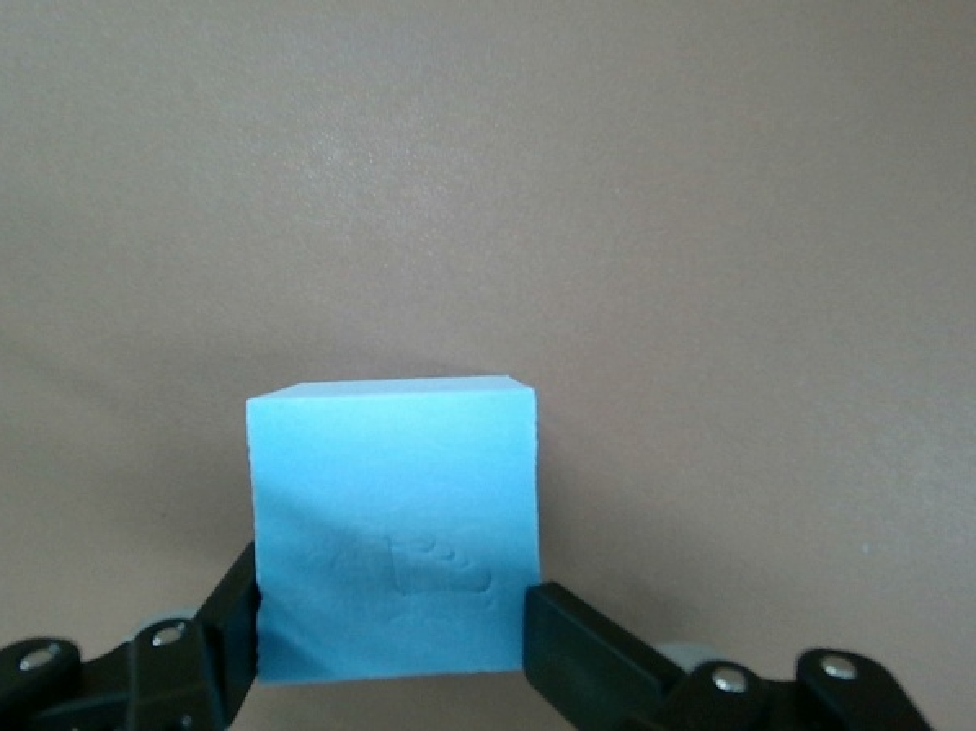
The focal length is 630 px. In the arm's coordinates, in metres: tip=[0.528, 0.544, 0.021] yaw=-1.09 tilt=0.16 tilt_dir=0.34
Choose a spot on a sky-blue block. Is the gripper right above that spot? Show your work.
Sky-blue block: pixel (394, 487)
Where the gripper would land: (416, 571)
Offset right in the image: about -0.004 m
Offset up in the image: about 0.027 m
Image right, in the arm's axes = (cos(yaw), sin(yaw)) = (cos(-1.09), sin(-1.09)) = (0.462, -0.887)
Image up, in the arm's axes = (-sin(yaw), cos(yaw)) = (0.887, 0.462)
Move = offset right * image right + offset up * image up = -0.004 * (0.462, -0.887) + 0.027 * (0.887, 0.462) = (0.022, 0.016) m
Goal = tip + move = (0.528, 0.544) + (0.022, 0.016) = (0.550, 0.560) m
Distance to move = sqrt(0.022^2 + 0.016^2) = 0.027 m
Lined up (within 0.02 m)? 0.027 >= 0.02, so no
